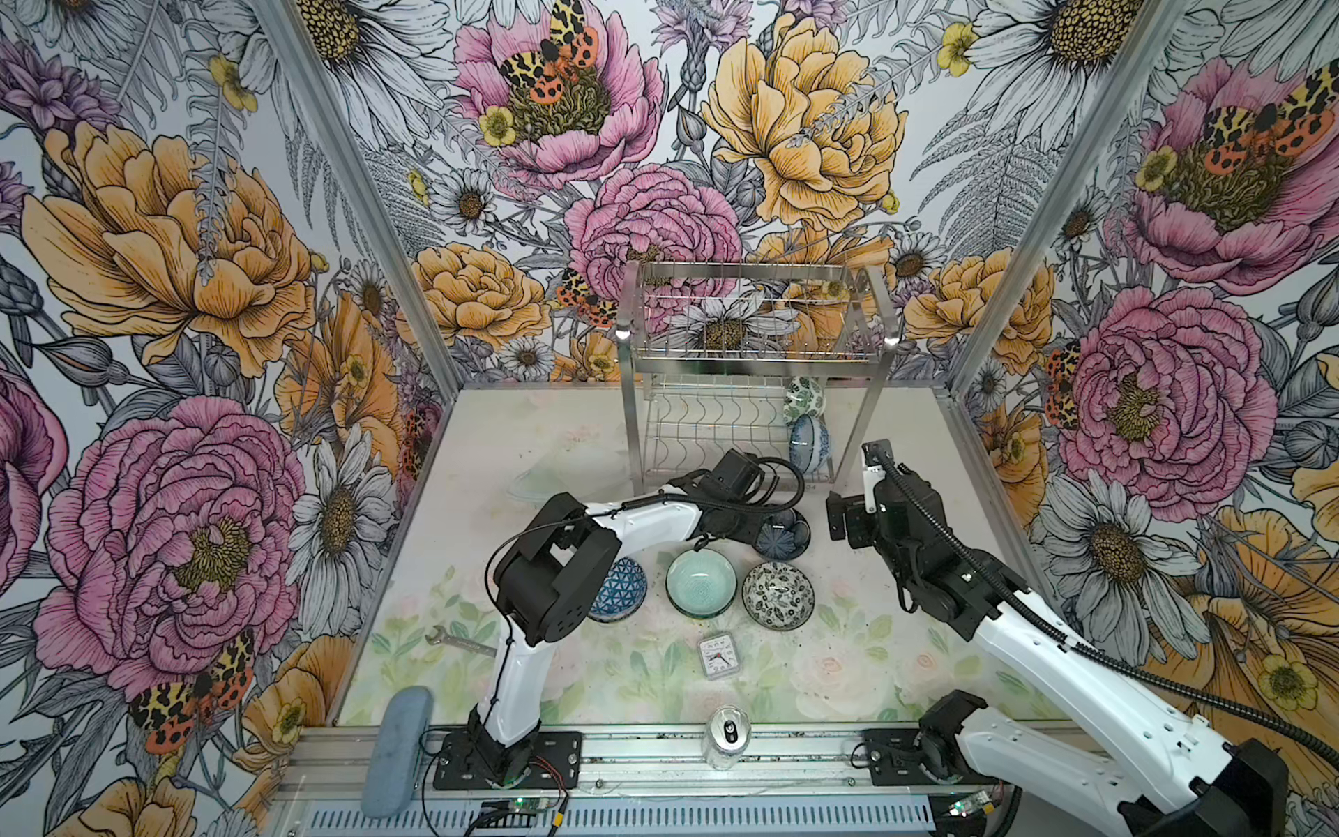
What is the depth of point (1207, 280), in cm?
68.9
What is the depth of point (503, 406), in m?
1.20
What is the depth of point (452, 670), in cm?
83.0
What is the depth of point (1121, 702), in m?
0.45
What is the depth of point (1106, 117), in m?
0.81
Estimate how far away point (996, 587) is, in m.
0.53
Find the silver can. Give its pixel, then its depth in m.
(729, 728), 0.655 m
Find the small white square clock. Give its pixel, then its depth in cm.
(720, 657), 82.6 cm
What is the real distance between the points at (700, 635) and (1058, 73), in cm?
103.0
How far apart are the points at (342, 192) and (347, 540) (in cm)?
57.2
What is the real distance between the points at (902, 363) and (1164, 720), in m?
0.91
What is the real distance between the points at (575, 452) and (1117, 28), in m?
1.11
